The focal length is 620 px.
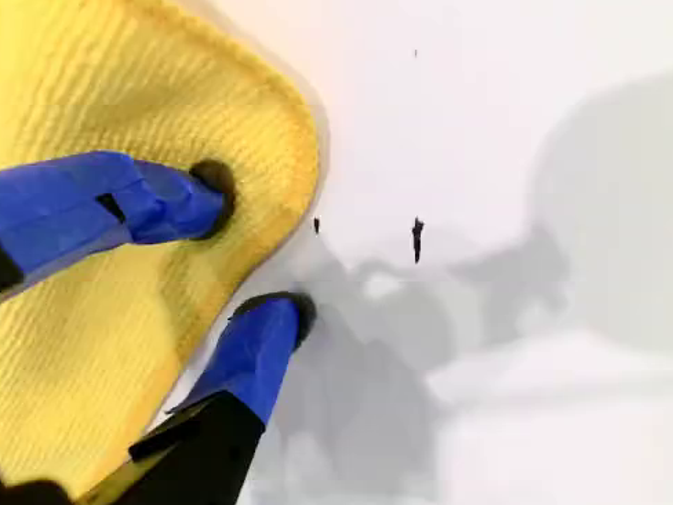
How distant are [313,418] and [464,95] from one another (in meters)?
0.092

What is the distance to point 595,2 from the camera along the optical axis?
122 millimetres

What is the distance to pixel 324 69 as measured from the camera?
14.8 centimetres

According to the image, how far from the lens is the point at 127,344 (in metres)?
0.162

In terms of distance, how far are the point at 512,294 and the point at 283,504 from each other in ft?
0.296

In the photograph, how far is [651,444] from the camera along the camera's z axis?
135 mm

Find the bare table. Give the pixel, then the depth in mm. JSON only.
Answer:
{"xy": [512, 46], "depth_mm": 130}

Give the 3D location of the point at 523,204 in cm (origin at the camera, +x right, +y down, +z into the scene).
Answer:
(4.1, -1.0, 13.6)

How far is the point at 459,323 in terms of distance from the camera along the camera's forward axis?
14.6 centimetres

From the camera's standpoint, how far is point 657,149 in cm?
12.3

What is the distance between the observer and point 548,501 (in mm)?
146

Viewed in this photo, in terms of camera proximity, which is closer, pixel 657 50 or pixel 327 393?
pixel 657 50

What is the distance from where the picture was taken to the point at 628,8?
12.0cm

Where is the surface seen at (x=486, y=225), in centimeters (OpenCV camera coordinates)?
(3.4, -0.6, 14.0)

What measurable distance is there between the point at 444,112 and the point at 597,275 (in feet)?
0.158

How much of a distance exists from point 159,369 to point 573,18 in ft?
0.418

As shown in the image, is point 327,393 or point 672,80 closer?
point 672,80
